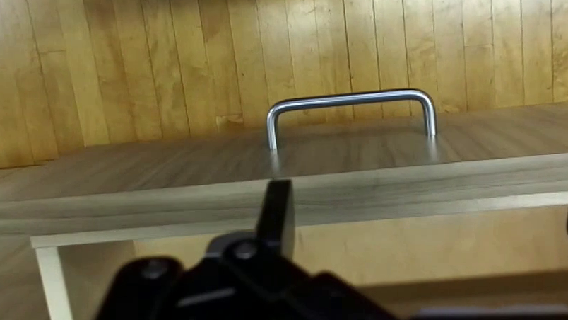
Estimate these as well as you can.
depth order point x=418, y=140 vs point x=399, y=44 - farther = Point x=399, y=44.
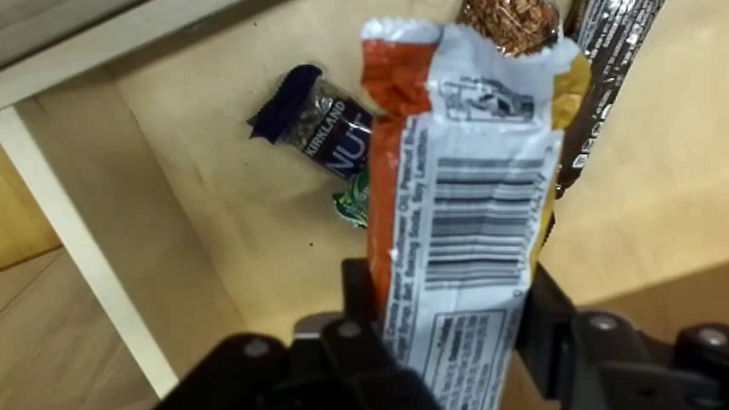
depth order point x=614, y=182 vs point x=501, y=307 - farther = Point x=614, y=182.
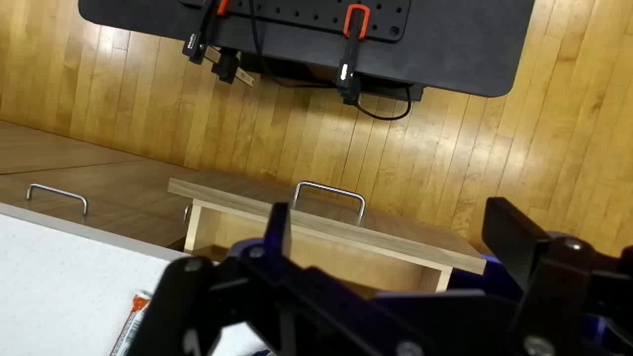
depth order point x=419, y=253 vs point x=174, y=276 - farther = Point x=419, y=253.
